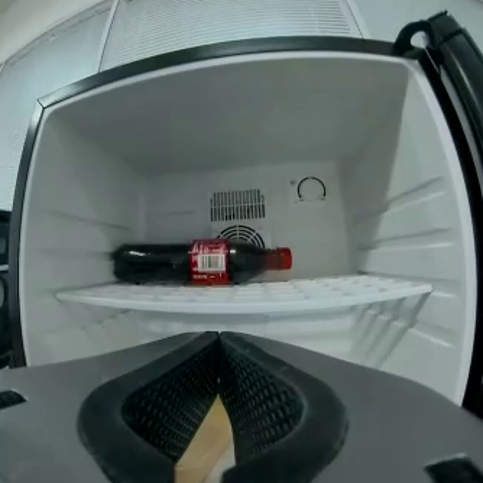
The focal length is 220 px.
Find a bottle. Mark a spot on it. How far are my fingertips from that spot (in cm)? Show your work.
Where the fingertips would meet: at (201, 332), depth: about 10.7 cm
Bottle: at (206, 262), depth: about 26.2 cm
Ahead = object depth - fingertip depth = 26.2 - 10.7 = 15.5 cm
Right of the fingertips: about -0.4 cm
Down from the fingertips: about -1.3 cm
Straight-line distance = sqrt(ahead^2 + right^2 + down^2) = sqrt(15.5^2 + (-0.4)^2 + (-1.3)^2) = 15.6 cm
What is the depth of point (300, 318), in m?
0.310
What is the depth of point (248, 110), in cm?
21.4
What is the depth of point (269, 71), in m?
0.162
